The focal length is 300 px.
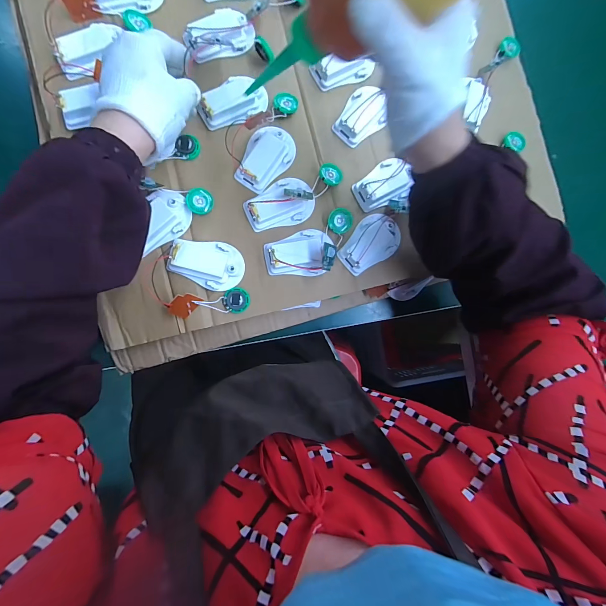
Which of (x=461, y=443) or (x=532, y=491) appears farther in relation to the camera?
(x=461, y=443)

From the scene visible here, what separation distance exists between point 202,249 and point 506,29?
496 mm

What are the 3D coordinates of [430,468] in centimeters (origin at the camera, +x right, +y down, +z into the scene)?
(8.9, 11.5, 21.0)

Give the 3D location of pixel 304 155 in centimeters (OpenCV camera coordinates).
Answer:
(0.2, -17.5, 36.1)

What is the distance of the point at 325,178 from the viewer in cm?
35.3

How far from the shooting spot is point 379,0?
6.61 inches

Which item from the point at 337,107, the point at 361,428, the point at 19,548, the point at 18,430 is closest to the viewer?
the point at 19,548

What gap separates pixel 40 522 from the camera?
164 mm

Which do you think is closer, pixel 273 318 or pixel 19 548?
pixel 19 548

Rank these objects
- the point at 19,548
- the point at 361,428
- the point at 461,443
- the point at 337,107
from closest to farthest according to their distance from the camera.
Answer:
the point at 19,548
the point at 461,443
the point at 361,428
the point at 337,107

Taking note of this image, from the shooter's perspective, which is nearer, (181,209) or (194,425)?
(194,425)

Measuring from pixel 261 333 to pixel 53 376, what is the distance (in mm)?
206

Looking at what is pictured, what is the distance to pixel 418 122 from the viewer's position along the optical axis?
213 millimetres

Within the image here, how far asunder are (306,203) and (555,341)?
0.897 feet

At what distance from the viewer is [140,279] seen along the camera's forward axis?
0.33 metres

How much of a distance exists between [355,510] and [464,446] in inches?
3.65

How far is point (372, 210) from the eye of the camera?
364 mm

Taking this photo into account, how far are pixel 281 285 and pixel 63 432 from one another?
22.8cm

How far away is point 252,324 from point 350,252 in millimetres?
147

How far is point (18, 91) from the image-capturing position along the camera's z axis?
37.3cm

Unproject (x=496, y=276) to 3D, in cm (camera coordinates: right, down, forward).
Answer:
(17.4, -2.4, 27.2)

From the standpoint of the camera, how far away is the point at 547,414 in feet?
0.75

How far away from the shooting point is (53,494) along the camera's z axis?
0.575 feet
